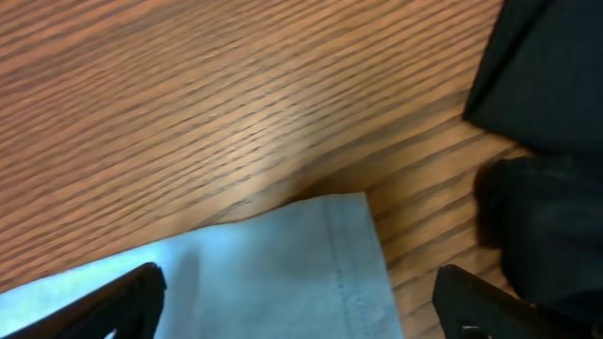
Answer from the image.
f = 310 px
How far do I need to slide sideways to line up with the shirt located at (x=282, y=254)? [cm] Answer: 0.7 to the left
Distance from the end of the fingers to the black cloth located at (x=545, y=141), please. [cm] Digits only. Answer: 10.4
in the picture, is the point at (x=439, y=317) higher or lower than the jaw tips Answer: lower
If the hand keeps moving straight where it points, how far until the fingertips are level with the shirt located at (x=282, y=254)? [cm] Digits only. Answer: 2.7
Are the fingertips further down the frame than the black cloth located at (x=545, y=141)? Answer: yes
